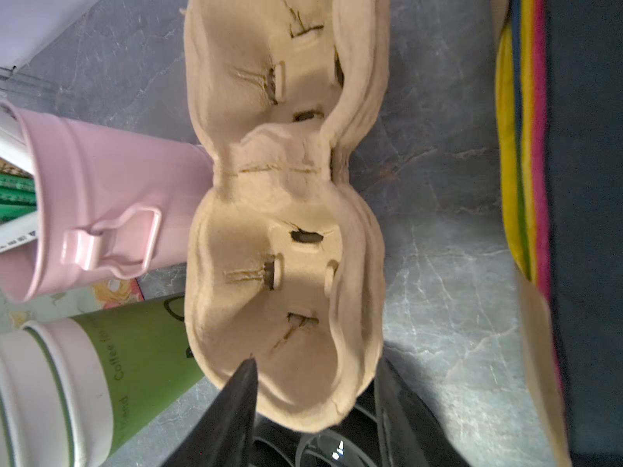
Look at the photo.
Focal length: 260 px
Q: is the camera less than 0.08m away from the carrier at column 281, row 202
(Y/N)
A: N
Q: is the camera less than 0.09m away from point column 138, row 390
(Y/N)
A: N
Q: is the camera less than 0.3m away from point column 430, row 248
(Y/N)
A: Y
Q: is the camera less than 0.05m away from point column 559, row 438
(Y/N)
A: N
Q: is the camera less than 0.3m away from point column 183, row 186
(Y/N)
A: Y
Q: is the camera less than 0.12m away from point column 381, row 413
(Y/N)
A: Y
